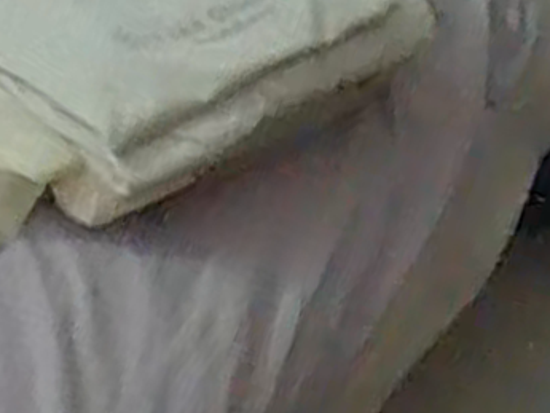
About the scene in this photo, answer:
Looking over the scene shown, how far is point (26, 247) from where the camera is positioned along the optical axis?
0.688 meters

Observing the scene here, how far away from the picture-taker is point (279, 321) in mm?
773

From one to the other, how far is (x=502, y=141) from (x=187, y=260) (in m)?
0.564

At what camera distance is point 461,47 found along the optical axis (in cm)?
112.3

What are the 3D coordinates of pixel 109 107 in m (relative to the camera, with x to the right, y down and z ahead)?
(-0.096, -0.057, 0.674)

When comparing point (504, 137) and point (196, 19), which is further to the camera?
point (504, 137)

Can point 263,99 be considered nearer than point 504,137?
Yes

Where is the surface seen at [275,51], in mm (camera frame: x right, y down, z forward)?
(0, -99, 744)

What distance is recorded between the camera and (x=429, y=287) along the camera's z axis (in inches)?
38.44

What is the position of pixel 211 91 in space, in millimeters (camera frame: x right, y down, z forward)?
(-39, -70, 713)

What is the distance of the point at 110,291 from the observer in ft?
2.246

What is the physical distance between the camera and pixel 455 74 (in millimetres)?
1124

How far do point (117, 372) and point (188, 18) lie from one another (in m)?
0.227

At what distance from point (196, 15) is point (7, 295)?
8.36 inches

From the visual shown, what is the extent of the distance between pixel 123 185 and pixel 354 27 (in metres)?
0.200

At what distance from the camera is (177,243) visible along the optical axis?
72.9 cm

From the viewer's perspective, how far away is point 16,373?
2.083ft

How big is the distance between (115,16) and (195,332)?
0.198m

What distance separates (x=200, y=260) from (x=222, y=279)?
0.019 meters

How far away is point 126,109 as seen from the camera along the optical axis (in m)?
0.678
